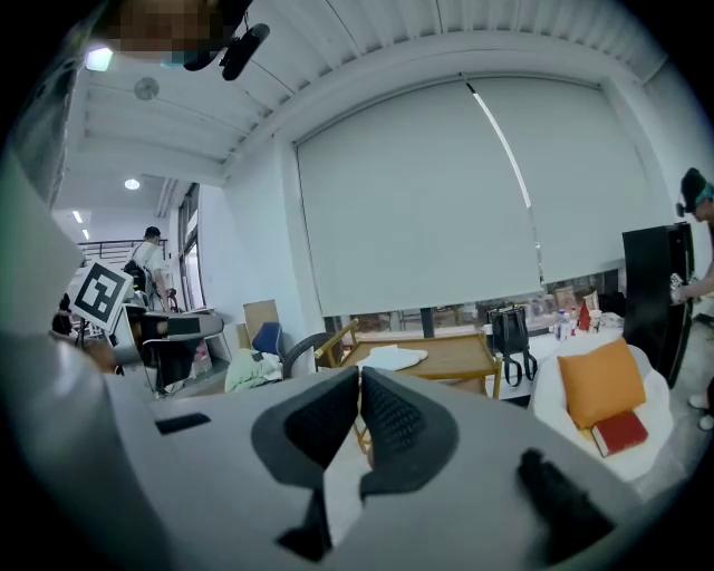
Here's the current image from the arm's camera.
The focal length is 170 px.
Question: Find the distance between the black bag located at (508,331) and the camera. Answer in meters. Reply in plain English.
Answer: It's about 0.83 m away.

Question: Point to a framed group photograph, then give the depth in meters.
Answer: I can't find the framed group photograph in this picture.

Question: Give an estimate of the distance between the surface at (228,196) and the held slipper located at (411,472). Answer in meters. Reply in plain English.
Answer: I can't spot any held slipper.

